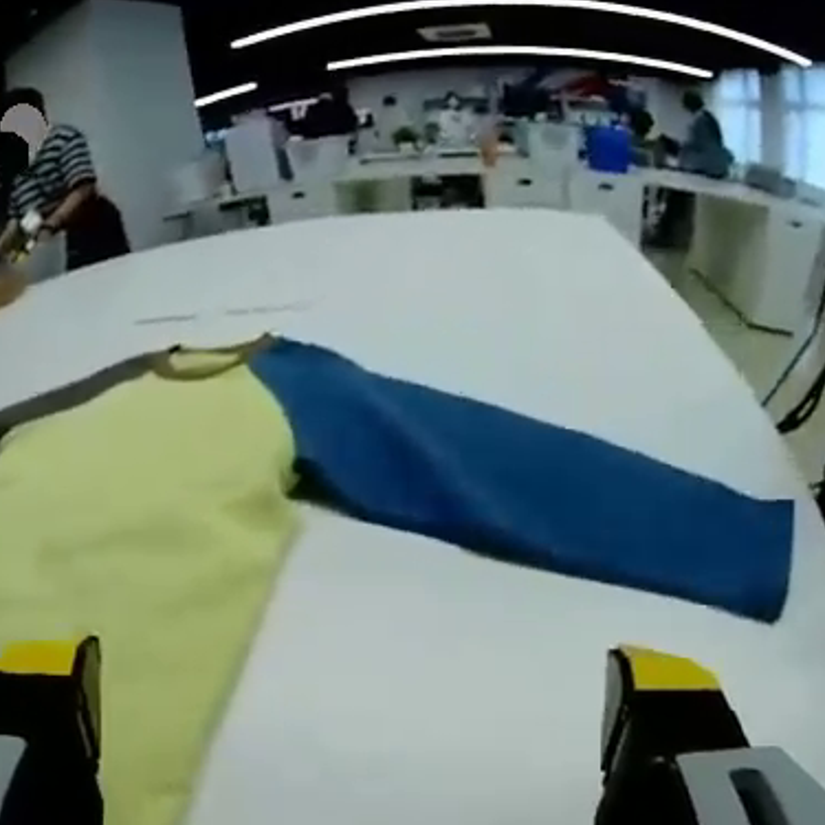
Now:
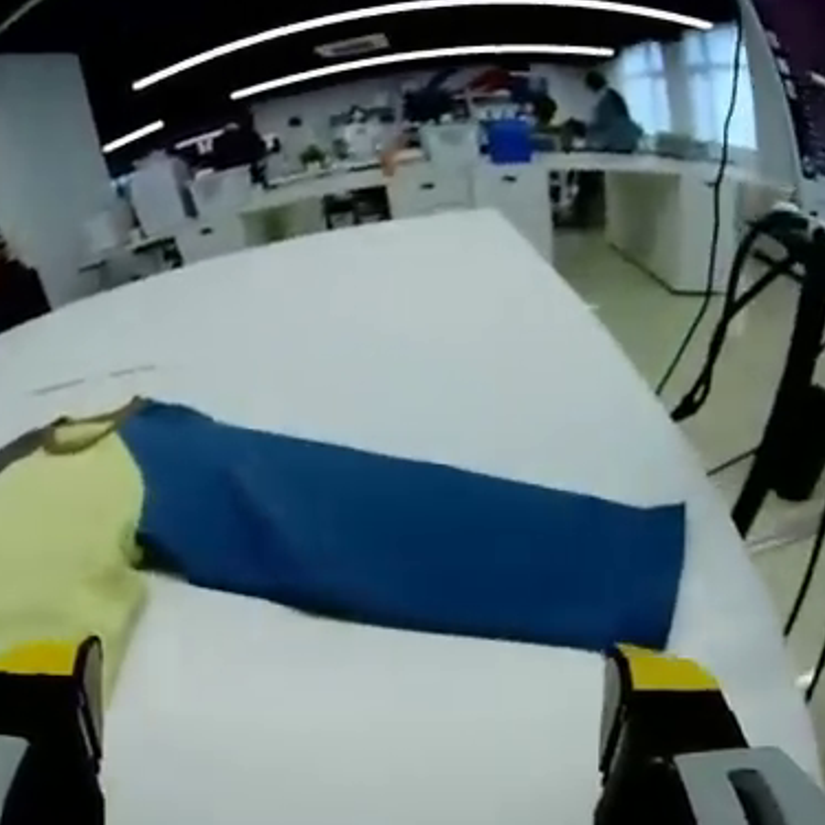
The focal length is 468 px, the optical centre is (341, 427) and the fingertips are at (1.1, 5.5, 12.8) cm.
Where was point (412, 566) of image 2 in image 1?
[572, 520]
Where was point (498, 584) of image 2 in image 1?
[646, 545]
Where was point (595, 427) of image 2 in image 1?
[713, 424]
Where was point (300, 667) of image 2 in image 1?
[477, 605]
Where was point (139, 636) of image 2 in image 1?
[293, 564]
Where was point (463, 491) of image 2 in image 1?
[604, 461]
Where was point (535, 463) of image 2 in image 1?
[658, 445]
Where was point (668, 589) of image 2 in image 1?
[781, 571]
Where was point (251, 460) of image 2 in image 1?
[402, 406]
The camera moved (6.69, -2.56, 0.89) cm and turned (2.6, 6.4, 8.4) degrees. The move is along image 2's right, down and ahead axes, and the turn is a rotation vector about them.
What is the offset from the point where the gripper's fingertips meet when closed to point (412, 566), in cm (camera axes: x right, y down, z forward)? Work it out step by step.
Match in image 1: (572, 520)
Lens distortion: too large to triangulate
Depth ≈ 21.8 cm
Right of the camera ≈ 3.4 cm
Down from the camera ≈ 6.7 cm
From the fingertips = (right, down, depth) − fingertips = (3.4, 6.7, 21.8) − (1.1, 5.5, 12.8) = (2.3, 1.2, 9.0) cm
Between the fingers? no
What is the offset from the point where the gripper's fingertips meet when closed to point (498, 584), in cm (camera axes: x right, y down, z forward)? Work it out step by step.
Match in image 1: (646, 545)
Lens distortion: too large to triangulate
Depth ≈ 19.6 cm
Right of the camera ≈ 7.1 cm
Down from the camera ≈ 7.1 cm
From the fingertips = (right, down, depth) − fingertips = (7.1, 7.1, 19.6) − (1.1, 5.5, 12.8) = (6.0, 1.6, 6.8) cm
Between the fingers? no
